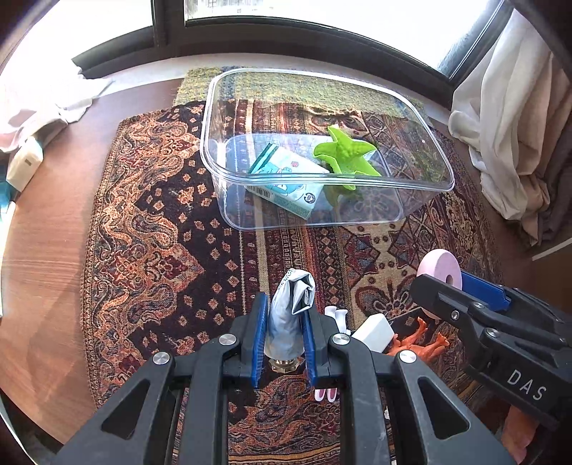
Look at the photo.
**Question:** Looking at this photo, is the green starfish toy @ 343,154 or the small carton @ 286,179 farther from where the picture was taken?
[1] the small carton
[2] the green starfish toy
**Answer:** 2

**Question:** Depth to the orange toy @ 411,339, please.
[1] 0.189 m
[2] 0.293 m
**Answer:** 1

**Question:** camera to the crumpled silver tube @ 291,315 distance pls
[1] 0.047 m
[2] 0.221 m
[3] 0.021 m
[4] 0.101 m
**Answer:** 4

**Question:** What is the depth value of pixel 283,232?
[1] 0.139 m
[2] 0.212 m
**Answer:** 2

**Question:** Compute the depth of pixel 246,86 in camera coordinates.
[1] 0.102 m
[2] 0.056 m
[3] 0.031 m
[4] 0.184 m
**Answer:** 4

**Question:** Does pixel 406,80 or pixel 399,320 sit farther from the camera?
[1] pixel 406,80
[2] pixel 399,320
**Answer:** 1

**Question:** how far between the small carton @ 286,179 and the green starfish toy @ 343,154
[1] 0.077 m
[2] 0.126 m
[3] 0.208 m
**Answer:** 2

